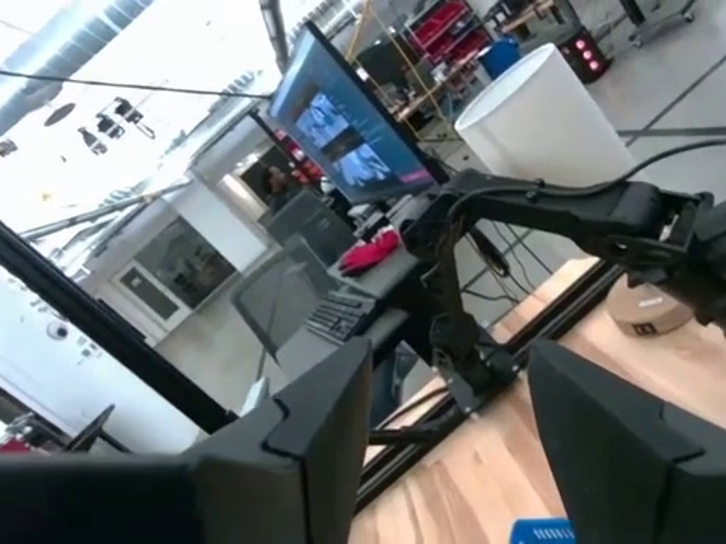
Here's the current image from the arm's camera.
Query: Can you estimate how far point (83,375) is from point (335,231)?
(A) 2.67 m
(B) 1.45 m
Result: A
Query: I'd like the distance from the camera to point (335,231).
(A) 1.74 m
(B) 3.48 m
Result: B
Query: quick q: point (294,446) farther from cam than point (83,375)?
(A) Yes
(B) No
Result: B
